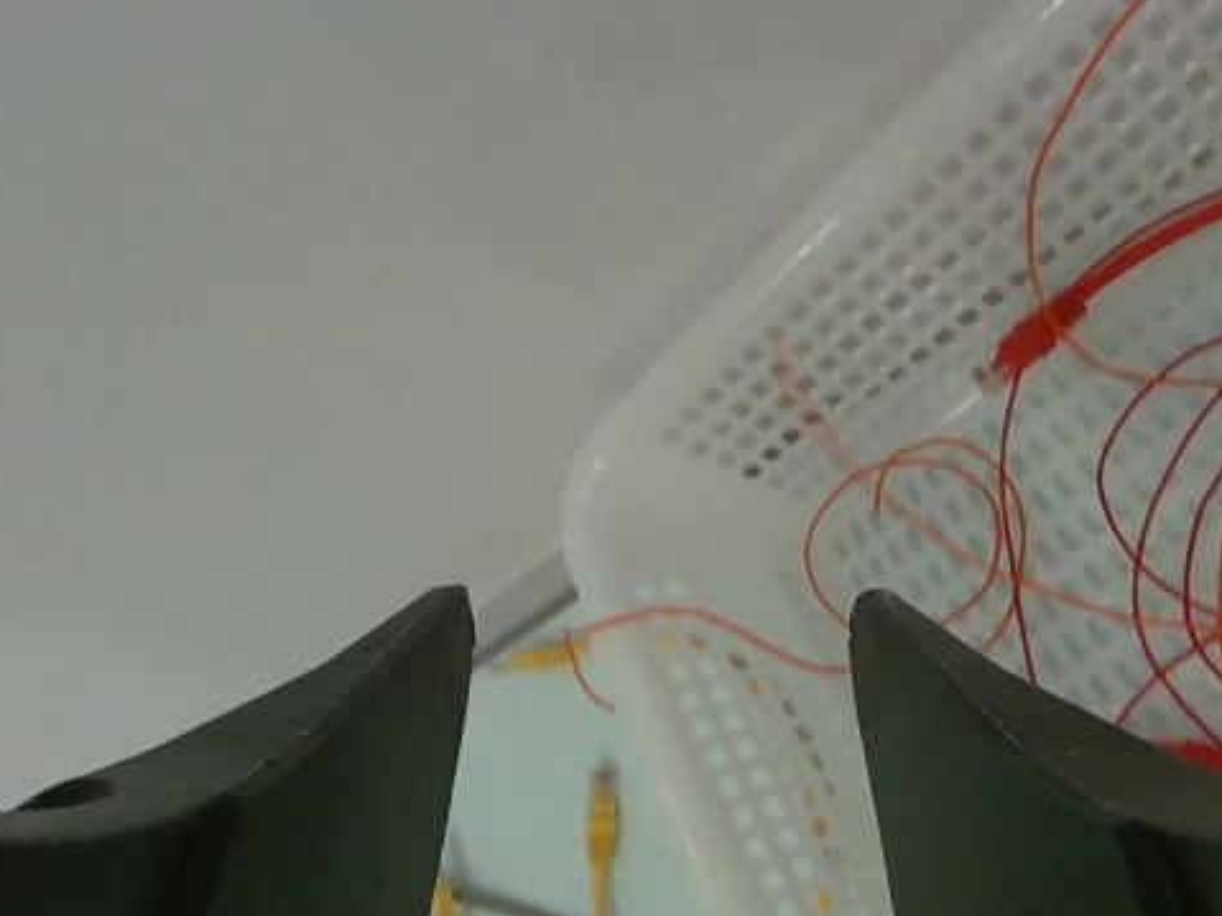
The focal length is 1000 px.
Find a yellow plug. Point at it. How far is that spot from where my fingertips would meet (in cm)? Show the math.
Where the fingertips would meet: at (658, 609), depth: about 14.9 cm
Yellow plug: at (600, 789), depth: about 46.9 cm
Ahead = object depth - fingertip depth = 46.9 - 14.9 = 32.0 cm
Right of the fingertips: about -3.0 cm
Down from the fingertips: about 12.1 cm
Distance = sqrt(ahead^2 + right^2 + down^2) = sqrt(32.0^2 + (-3.0)^2 + 12.1^2) = 34.3 cm
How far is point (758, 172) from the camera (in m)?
0.311
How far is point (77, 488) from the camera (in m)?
0.334
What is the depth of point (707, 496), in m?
0.376
